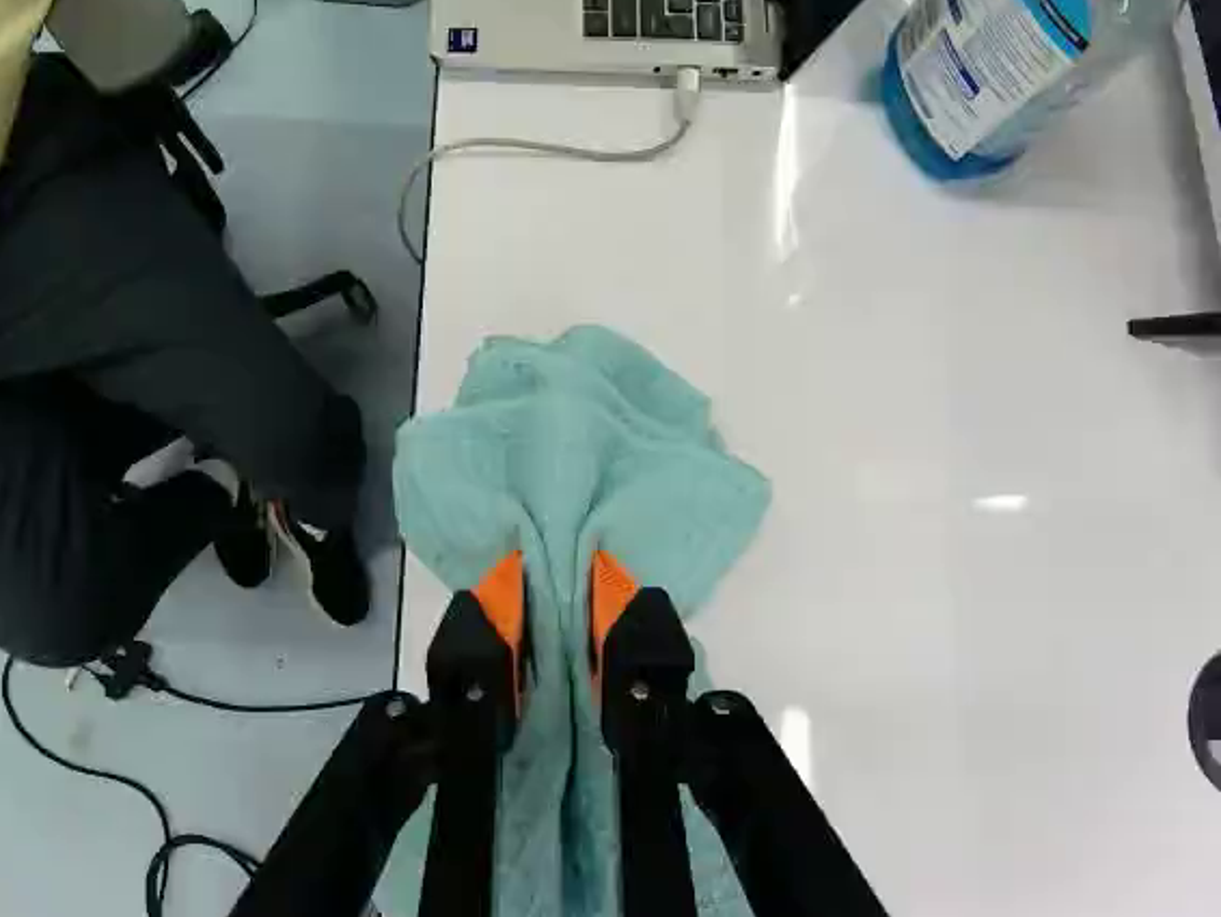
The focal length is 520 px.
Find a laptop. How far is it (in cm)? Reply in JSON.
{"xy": [734, 11], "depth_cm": 32.2}
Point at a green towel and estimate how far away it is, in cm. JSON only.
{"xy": [577, 447], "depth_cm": 18.1}
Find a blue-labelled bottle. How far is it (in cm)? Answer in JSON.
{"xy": [1021, 26], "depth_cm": 24.0}
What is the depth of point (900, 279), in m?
0.318
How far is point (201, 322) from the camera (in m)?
0.482
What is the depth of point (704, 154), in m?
0.325
